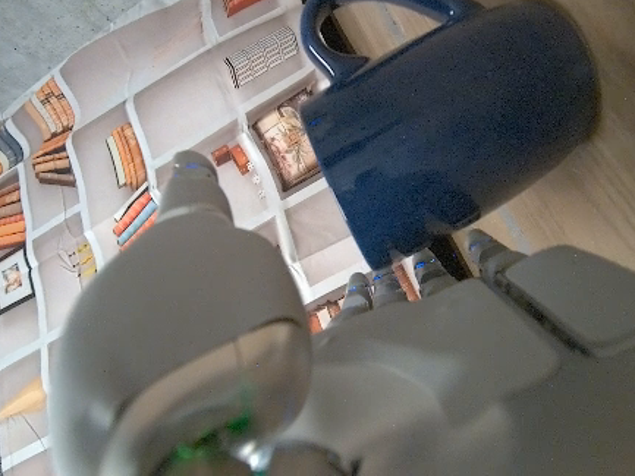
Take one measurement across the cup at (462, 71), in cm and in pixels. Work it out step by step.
Real size ≈ 10.4 cm
Endpoints: (314, 146), (567, 19)
Apparent size = √((567 - 314)² + (146 - 19)²) = 283 px
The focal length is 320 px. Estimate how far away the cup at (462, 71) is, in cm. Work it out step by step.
Depth = focal length × real size / apparent size = 320 × 10.4 / 283 = 11.8 cm
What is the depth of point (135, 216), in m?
0.60
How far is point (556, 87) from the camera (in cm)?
11.8
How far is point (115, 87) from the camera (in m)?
0.69
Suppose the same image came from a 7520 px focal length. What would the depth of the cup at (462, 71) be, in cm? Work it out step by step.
Depth = focal length × real size / apparent size = 7520 × 10.4 / 283 = 276.4 cm
